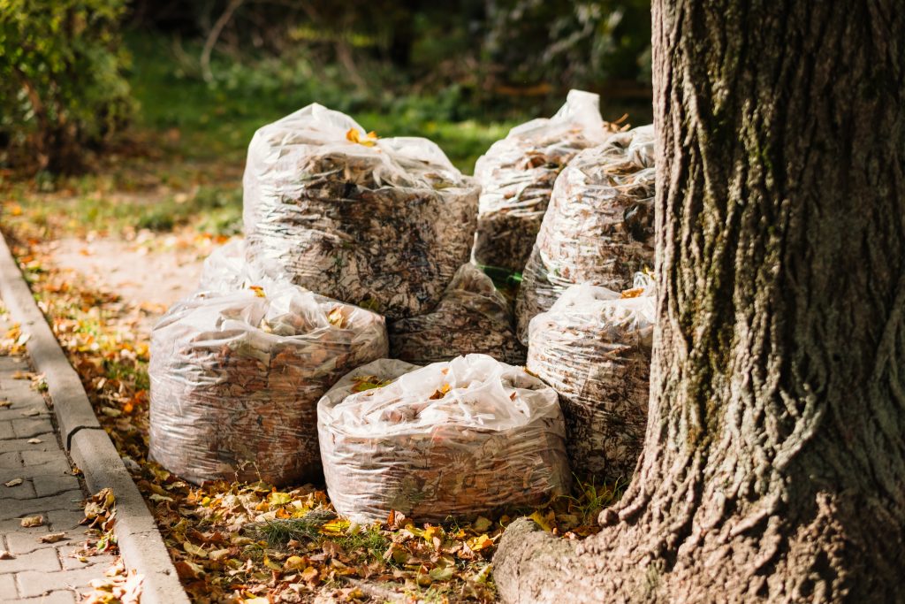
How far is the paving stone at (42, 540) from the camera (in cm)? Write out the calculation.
Endpoints: (0, 555), (66, 534)
Actual size: about 24.2 cm
Size in pixels = sqrt((66 - 0)^2 + (555 - 534)^2) = 69 px
Focal length: about 980 px
Distance = focal length * actual size / size in pixels = 980 * 24.2 / 69 = 343.7 cm
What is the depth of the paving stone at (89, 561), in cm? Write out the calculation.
Endpoints: (62, 556), (118, 567)
Actual size: about 19.2 cm
Size in pixels = sqrt((118 - 62)^2 + (567 - 556)^2) = 57 px
Distance = focal length * actual size / size in pixels = 980 * 19.2 / 57 = 330.1 cm
